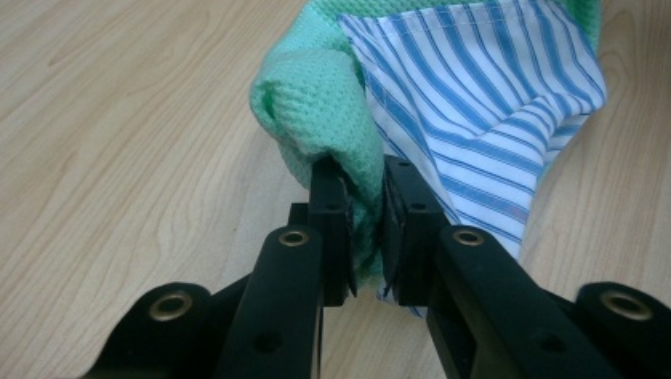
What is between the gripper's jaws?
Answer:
A piece of green fabric
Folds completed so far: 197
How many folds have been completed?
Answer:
197 folds have been completed.
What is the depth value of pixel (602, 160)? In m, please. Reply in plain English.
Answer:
0.171 m.
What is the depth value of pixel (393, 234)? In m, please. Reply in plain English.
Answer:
It's 0.084 m away.
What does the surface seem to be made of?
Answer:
It seems to be made of light wood or a wood-look laminate.
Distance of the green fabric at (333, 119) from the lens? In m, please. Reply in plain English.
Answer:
That's 0.085 m.
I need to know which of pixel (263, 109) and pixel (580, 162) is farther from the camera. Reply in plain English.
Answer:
My answer is pixel (580, 162).
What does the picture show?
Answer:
A black gripper is pinching green textured fabric beside a blue-and-white striped cloth on a wood-grain surface.
